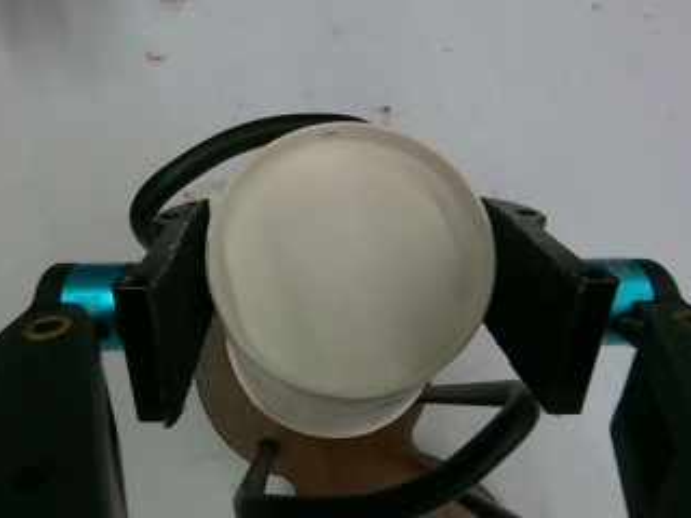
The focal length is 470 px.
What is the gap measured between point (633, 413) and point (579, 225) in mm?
201

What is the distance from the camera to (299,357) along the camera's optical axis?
8.5cm

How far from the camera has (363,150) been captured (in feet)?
0.330

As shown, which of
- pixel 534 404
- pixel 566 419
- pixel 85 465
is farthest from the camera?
pixel 566 419

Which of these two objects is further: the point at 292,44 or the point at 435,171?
the point at 292,44

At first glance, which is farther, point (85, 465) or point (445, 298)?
point (445, 298)

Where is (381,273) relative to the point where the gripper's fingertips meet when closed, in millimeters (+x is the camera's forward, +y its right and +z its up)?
(-21, 8, 4)

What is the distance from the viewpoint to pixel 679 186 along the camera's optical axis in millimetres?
268

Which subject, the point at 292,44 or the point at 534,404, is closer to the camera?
the point at 534,404

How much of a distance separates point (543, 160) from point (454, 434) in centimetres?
15.3

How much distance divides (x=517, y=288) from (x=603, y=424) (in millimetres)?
173

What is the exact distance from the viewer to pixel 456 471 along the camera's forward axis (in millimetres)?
88

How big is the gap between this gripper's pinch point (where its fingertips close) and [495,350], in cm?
14.3

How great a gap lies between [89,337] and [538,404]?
2.97 inches

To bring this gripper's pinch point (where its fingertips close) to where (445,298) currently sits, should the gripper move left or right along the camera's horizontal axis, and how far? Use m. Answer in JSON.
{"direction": "right", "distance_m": 0.020}

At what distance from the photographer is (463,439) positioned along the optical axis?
217mm

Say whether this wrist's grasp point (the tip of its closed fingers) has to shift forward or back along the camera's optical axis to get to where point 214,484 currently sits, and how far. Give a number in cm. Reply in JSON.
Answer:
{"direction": "forward", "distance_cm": 8.7}

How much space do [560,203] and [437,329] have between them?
0.199m

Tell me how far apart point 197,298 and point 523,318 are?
0.206ft

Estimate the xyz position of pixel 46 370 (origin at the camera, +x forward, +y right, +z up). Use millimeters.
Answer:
(58, -39, -15)

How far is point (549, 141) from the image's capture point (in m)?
0.269

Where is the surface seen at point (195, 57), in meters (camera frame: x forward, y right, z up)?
(0.265, -0.087, 0.117)

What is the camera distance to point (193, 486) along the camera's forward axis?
0.198 meters

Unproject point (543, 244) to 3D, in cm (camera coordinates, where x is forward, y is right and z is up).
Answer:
(8.7, 3.5, 0.3)

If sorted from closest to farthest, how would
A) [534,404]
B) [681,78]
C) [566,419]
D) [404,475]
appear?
1. [534,404]
2. [404,475]
3. [566,419]
4. [681,78]

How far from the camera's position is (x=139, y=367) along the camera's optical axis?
75 millimetres

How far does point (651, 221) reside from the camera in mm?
259
